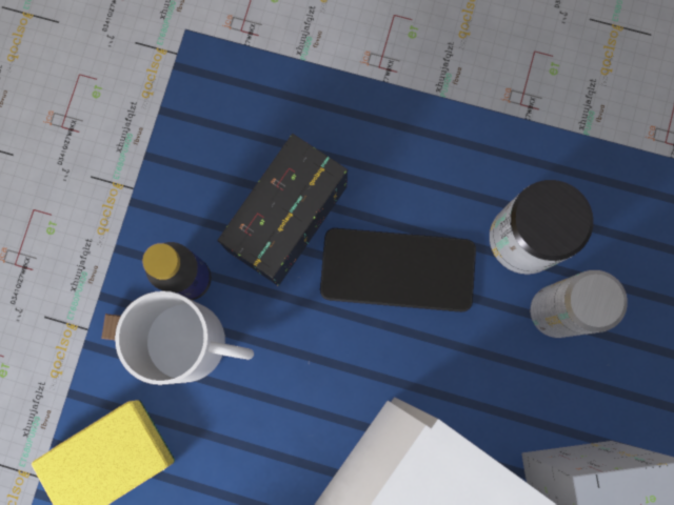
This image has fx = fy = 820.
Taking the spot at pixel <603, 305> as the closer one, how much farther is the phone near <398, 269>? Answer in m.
0.131
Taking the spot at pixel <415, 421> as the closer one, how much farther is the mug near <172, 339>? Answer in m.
0.309
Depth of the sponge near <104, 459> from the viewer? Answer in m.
0.777
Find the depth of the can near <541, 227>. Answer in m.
0.737
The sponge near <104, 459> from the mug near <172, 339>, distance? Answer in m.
0.132
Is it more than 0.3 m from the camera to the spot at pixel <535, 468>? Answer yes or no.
Yes.
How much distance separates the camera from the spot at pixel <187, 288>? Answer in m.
0.760
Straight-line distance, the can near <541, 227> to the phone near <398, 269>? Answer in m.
0.159
